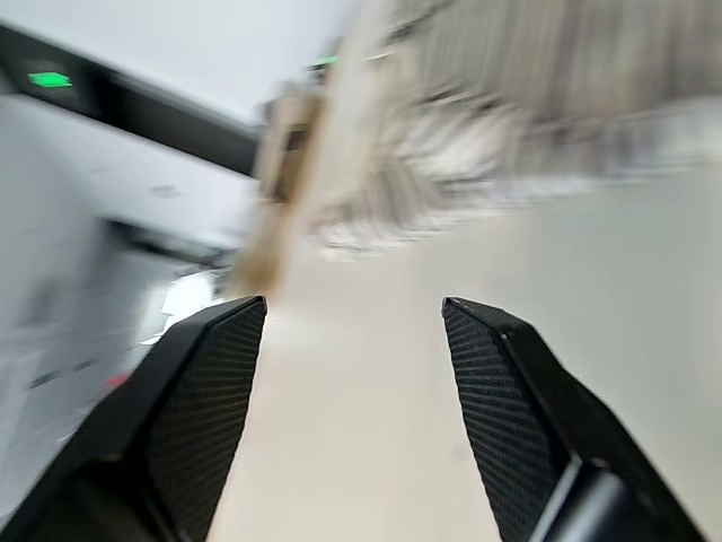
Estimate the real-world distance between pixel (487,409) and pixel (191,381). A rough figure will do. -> 0.06 m
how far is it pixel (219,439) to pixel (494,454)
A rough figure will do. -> 0.06 m
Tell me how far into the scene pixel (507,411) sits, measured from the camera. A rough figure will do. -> 0.06 m
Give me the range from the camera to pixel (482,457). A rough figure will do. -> 0.07 m
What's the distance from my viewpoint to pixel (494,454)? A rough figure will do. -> 0.07 m
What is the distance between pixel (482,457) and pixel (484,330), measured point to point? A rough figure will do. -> 0.03 m
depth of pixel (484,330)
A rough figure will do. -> 0.07 m
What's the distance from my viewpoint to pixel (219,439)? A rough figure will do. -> 0.07 m
